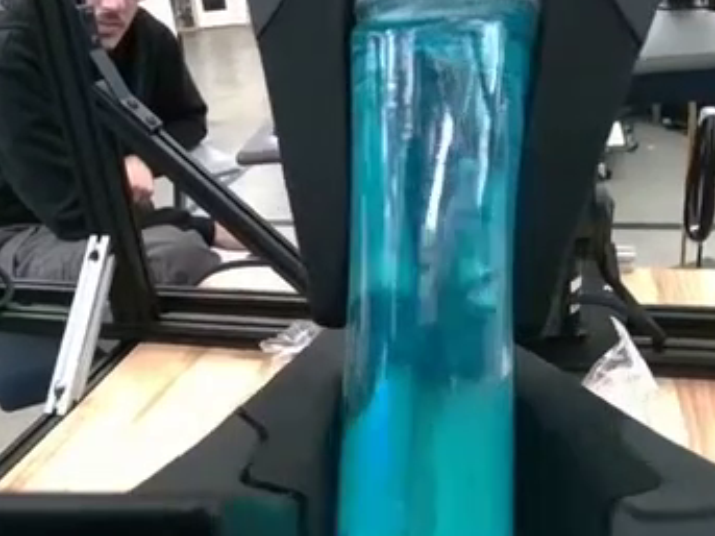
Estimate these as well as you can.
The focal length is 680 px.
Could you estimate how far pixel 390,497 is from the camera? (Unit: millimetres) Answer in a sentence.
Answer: The distance between the camera and pixel 390,497 comes out to 73 millimetres.
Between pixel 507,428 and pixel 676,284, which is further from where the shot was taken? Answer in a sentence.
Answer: When pixel 676,284 and pixel 507,428 are compared by camera distance, the farther is pixel 676,284.
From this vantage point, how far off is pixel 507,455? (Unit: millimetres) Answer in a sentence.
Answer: The estimated depth of pixel 507,455 from the camera is 76 millimetres.
